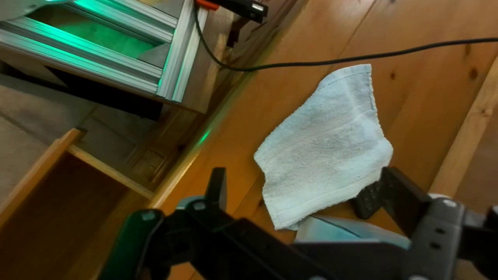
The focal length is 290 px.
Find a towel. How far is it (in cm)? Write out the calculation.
Position in the image: (323, 147)
Endpoints: (300, 106), (351, 198)
Span in the image = sqrt((351 - 300)**2 + (198 - 106)**2) = 105 px
Real span ~ 13.7 cm
Depth = focal length * real span / span in the image = 290 * 13.7 / 105 = 37.8 cm
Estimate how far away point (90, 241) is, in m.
0.506
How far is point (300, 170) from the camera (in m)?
0.378
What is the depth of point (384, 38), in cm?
44.5
